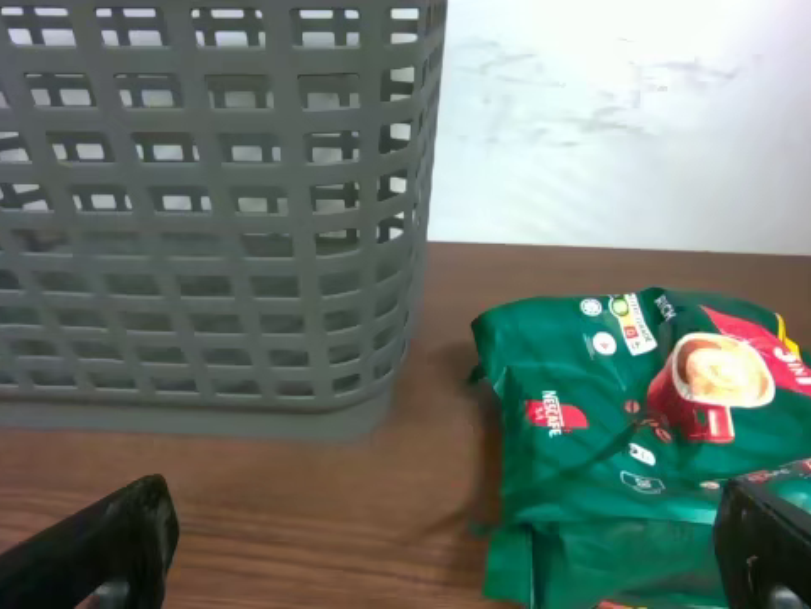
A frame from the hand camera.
The side-to-side move that centers the gripper on the green Nescafe bag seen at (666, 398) is 4 in right.
Depth-wise, along the approach, the green Nescafe bag lies in front of the fingers by 7 in.
